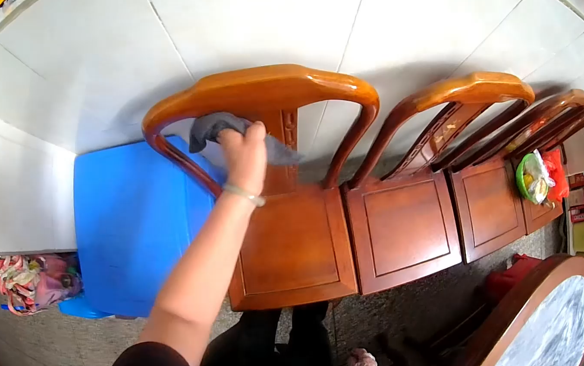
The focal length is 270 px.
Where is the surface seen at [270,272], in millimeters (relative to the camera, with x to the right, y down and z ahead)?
(-68, 282, 799)

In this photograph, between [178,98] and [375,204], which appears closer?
[178,98]

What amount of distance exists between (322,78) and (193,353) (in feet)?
1.267

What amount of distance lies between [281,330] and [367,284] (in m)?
0.616

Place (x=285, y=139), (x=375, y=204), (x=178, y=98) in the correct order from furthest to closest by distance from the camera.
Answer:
(x=375, y=204) > (x=285, y=139) > (x=178, y=98)

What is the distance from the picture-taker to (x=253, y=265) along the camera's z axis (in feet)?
2.656

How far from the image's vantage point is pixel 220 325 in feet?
3.919

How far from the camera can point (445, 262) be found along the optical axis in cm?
82.4

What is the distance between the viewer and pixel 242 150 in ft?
1.084

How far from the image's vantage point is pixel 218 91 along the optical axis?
1.052 ft

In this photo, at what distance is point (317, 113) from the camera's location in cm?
67.8

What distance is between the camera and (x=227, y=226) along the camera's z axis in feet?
1.051

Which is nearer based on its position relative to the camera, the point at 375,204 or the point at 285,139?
the point at 285,139

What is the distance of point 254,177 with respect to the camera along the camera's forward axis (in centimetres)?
33.3

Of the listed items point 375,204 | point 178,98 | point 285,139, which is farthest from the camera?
point 375,204

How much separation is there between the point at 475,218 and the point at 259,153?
942mm

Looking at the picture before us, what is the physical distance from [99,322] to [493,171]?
92.45 inches

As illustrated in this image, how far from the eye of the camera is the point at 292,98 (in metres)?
0.359

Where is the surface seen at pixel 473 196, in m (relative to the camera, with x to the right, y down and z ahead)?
(0.716, 0.060, 0.868)

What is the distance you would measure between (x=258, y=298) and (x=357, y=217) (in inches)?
16.52

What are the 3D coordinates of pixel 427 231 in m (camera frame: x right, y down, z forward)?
(0.481, 0.175, 0.840)

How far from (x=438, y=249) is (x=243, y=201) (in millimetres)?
796
